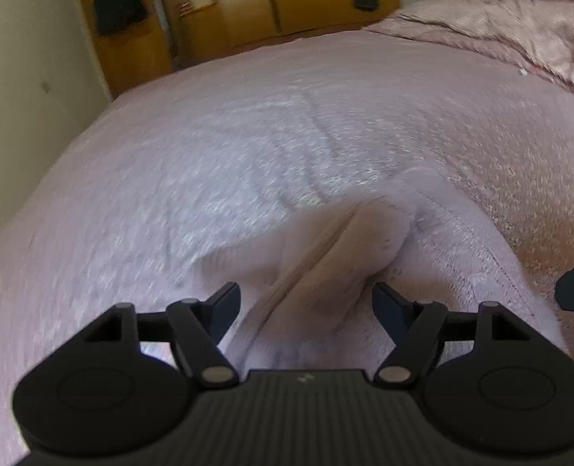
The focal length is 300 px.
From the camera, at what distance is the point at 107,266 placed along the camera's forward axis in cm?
31.2

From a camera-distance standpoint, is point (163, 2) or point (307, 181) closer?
point (307, 181)

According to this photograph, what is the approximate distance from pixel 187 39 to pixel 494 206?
9.752 ft

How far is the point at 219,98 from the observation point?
679mm

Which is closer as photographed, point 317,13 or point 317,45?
point 317,45

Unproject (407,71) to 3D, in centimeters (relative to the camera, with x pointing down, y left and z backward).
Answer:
(-38.0, -27.9, -60.5)

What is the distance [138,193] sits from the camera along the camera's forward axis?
1.363 feet

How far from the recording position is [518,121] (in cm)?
36.7

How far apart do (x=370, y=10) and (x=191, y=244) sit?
2.905m

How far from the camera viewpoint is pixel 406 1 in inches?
83.43

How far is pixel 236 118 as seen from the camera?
0.548 meters

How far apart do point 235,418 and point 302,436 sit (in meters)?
0.013

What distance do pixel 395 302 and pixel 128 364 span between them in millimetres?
92

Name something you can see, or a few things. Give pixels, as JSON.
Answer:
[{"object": "pale garment", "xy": [334, 248]}]

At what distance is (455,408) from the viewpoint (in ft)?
0.152

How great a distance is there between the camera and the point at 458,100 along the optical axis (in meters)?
0.449

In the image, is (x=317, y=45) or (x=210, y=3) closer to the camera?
(x=317, y=45)

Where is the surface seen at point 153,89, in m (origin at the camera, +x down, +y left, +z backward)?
(-0.575, 0.553, -1.053)
